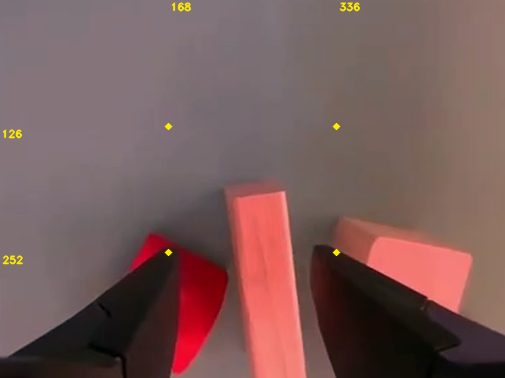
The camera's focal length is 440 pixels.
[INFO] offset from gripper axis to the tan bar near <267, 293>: 0.003 metres to the right, 0.008 metres down
